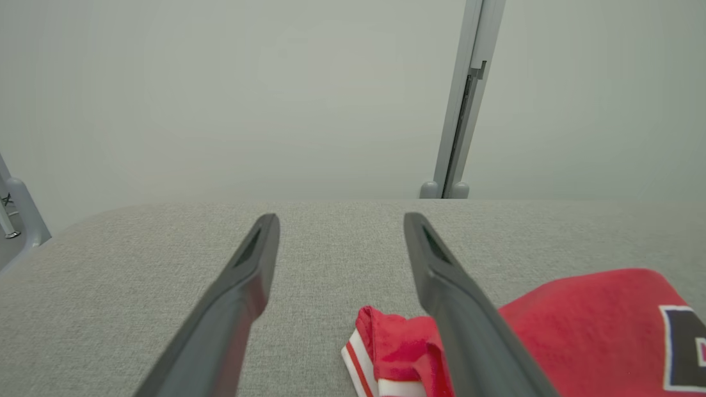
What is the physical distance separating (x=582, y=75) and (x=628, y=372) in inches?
26.85

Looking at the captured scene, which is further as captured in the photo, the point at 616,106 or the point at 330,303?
the point at 616,106

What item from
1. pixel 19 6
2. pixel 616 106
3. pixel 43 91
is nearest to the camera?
pixel 19 6

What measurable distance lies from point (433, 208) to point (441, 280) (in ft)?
1.051

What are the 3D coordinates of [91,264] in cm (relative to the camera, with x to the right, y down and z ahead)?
(-24.1, 6.1, 28.0)

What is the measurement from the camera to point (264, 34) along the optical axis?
0.581 m

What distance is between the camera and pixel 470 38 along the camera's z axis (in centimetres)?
60.3

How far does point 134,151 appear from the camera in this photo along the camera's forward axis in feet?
2.208

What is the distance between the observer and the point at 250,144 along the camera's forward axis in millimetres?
680

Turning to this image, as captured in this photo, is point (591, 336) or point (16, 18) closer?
point (591, 336)

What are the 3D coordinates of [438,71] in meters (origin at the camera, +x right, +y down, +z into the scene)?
(0.173, -0.255, 0.627)

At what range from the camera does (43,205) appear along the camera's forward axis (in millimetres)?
724

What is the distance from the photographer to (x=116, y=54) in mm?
580

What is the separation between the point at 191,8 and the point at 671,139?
1074 mm

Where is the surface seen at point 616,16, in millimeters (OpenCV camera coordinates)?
(508, -352, 581)

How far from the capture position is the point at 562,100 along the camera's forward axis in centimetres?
65.8

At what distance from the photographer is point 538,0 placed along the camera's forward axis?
22.36 inches

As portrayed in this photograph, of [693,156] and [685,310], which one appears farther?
[693,156]

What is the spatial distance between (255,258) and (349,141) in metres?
0.623

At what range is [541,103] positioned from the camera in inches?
26.01

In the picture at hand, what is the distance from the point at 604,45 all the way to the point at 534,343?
71.6cm

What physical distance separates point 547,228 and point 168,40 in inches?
27.23

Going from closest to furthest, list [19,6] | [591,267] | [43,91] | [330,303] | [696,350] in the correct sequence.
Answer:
[696,350], [330,303], [591,267], [19,6], [43,91]
